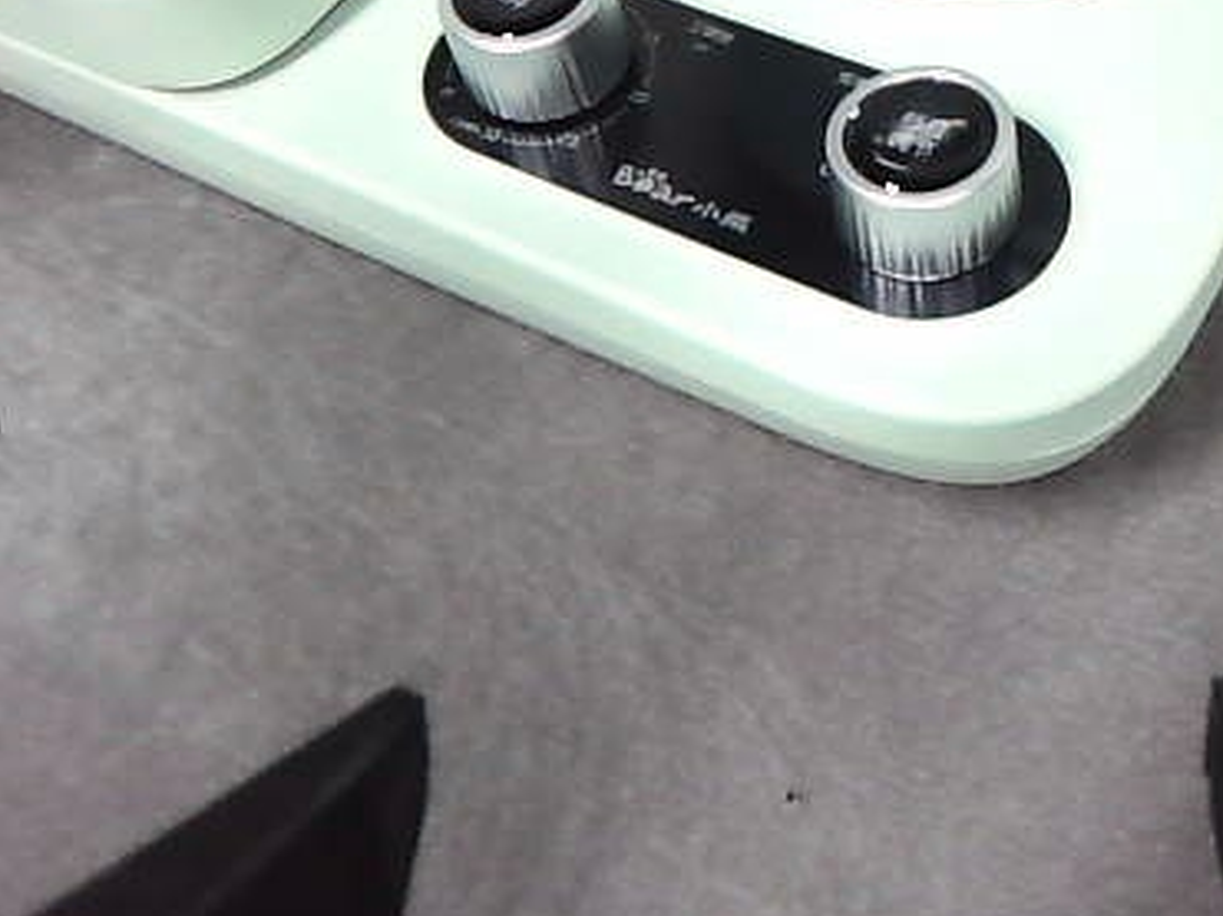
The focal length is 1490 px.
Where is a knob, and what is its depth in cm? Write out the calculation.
Location: (533, 18)
Edges: (455, 54), (615, 1)
Apparent span = √((615 − 455)² + (54 − 1)²) = 169 px
Real span ≈ 3.2 cm
Distance from the camera = focal length × real span / apparent span = 1490 × 3.2 / 169 = 28.2 cm
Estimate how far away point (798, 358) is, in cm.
25.7
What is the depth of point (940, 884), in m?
0.26
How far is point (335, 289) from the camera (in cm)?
34.8
